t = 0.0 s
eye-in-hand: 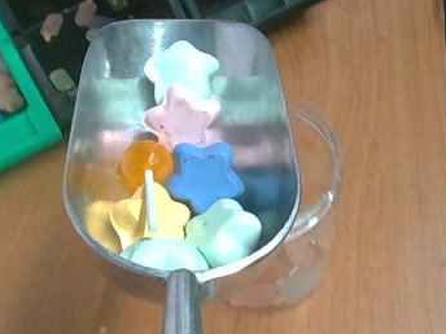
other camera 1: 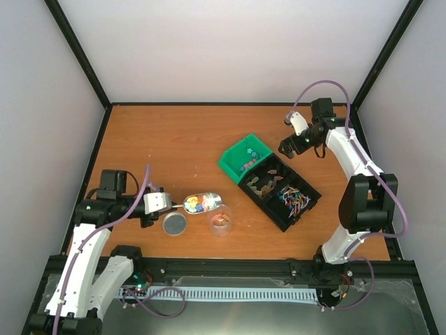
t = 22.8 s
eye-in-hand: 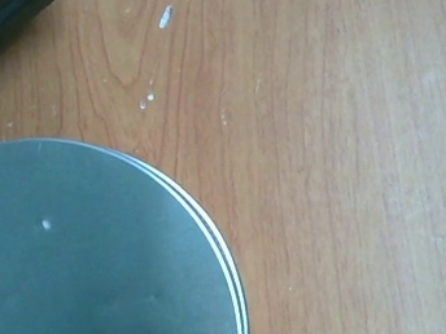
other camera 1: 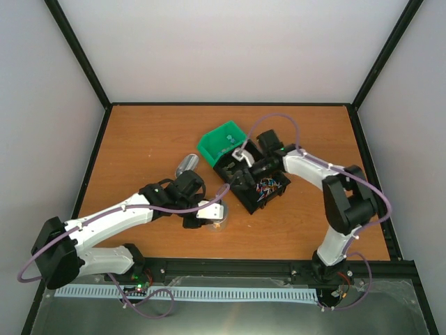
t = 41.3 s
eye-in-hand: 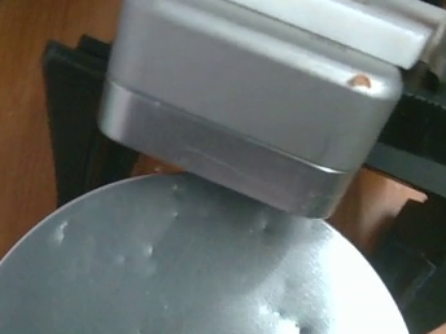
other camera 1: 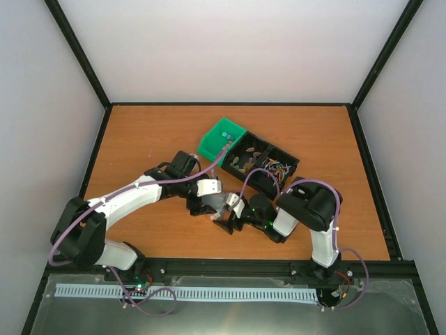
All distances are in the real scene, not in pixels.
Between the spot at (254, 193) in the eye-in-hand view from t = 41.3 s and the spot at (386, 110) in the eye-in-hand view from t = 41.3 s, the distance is one inch.
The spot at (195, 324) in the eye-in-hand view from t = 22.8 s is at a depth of four inches.
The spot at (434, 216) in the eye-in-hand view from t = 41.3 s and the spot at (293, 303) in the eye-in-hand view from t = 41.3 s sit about three inches from each other.
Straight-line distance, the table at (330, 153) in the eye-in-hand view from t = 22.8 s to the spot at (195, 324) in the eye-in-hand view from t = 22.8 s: five inches.
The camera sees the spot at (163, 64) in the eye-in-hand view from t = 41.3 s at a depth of three inches.
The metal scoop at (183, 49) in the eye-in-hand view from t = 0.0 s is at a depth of seven inches.
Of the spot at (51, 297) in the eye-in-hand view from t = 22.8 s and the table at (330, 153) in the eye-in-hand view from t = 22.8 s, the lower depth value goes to the spot at (51, 297) in the eye-in-hand view from t = 22.8 s.
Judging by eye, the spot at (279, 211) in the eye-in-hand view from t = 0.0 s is five inches from the camera.
